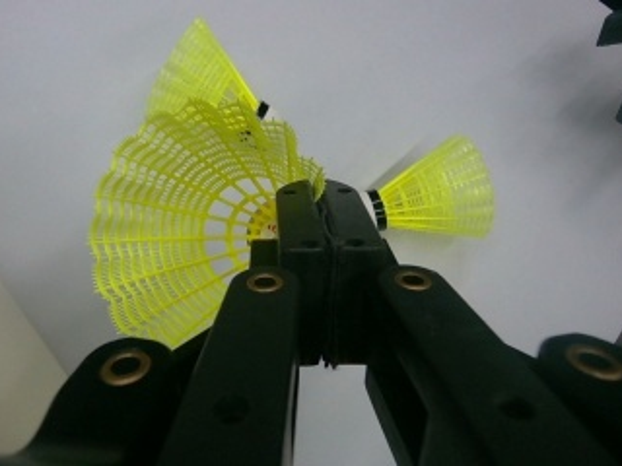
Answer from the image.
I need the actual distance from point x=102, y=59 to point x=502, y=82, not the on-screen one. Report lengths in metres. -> approx. 0.31 m
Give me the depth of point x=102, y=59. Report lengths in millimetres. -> approx. 278 mm
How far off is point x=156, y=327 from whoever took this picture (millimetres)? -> approx. 153 mm
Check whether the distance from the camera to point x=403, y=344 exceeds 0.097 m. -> no
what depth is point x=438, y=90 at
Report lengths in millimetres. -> approx. 337 mm
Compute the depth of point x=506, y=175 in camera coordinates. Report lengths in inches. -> approx. 13 in
